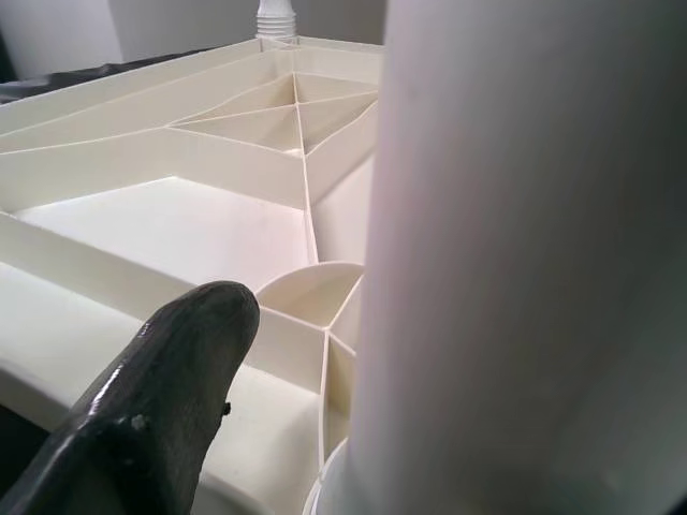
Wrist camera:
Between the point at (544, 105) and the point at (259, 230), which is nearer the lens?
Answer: point at (544, 105)
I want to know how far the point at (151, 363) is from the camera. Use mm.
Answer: 64
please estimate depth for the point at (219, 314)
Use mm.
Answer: 81
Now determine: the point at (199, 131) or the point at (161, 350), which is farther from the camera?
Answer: point at (199, 131)
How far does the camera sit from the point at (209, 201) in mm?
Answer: 227
